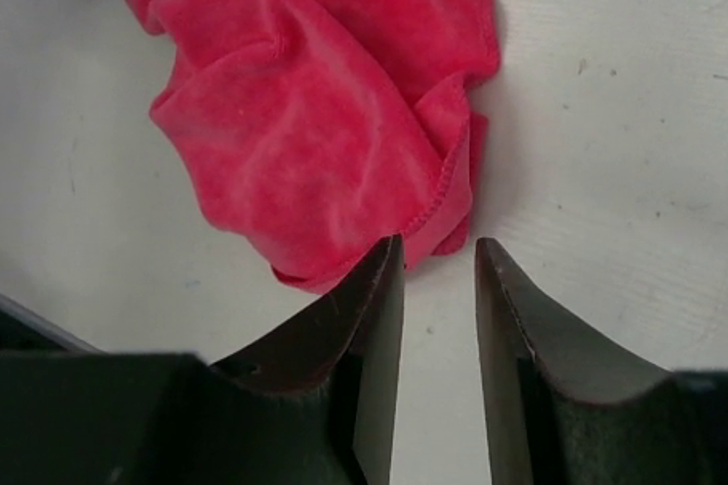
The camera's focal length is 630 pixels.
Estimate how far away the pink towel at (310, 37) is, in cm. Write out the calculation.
Real span ≈ 17.8 cm
Opposite edges: (171, 37), (495, 37)
Span in the image = 495 − 171 = 324 px
Depth = focal length × real span / span in the image = 630 × 17.8 / 324 = 34.6 cm
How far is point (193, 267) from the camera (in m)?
0.42
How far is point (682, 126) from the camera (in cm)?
27.9
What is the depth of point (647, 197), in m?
0.29
